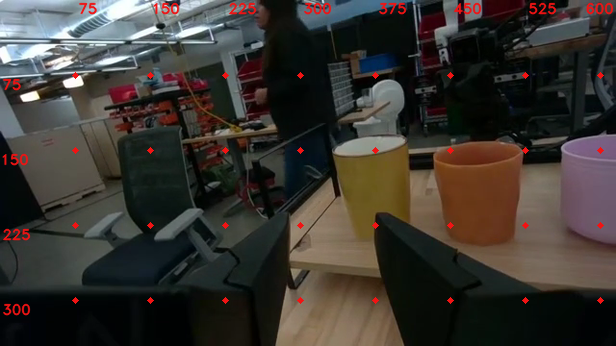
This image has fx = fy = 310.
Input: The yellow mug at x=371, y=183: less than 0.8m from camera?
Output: yes
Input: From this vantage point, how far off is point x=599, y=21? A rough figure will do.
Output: Roughly 2.01m.
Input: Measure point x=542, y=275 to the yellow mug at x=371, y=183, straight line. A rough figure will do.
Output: approx 0.18m
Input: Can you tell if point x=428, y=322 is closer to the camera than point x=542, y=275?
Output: yes
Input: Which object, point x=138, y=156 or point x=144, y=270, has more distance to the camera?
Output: The more distant is point x=138, y=156.
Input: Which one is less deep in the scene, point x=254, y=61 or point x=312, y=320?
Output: Looks like point x=312, y=320.
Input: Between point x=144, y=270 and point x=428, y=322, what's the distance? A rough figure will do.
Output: Best guess: 1.30m.
